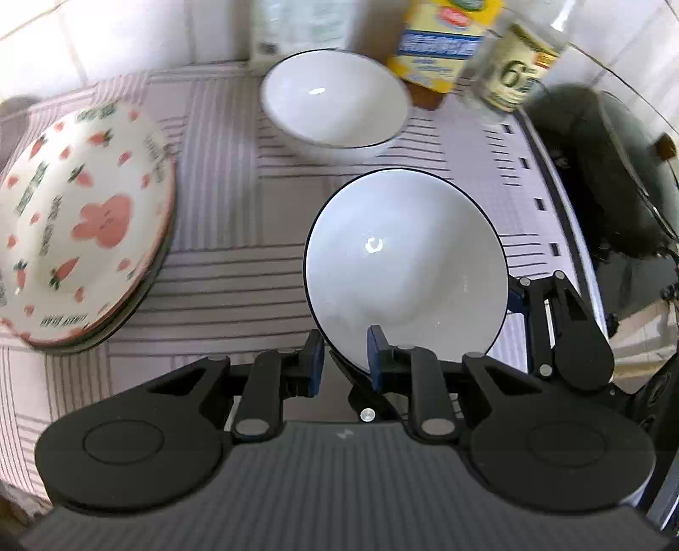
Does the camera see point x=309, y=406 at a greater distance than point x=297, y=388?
yes
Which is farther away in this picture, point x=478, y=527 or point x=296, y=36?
point x=296, y=36
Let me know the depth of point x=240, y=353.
22.0 centimeters
